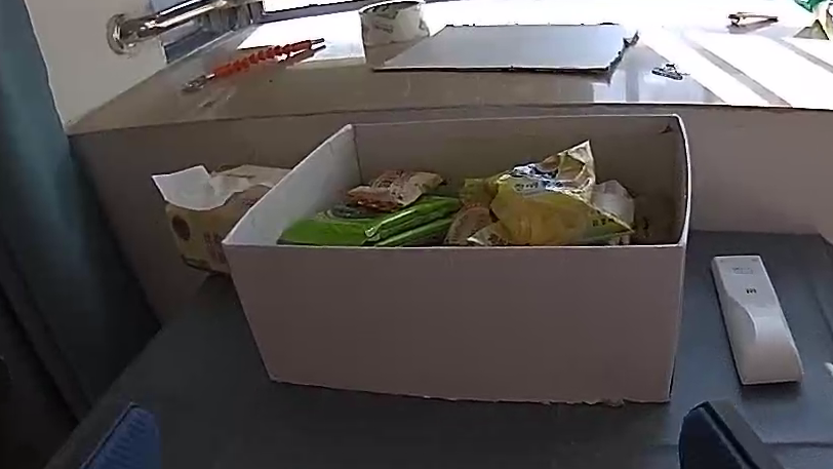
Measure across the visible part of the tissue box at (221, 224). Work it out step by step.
Physical size ≈ 10.0 cm
Endpoints: (220, 171), (223, 273)
Apparent size = √((223 − 220)² + (273 − 171)²) = 102 px
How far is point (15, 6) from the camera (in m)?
0.611
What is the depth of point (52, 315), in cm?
72.8
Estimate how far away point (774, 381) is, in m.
0.360
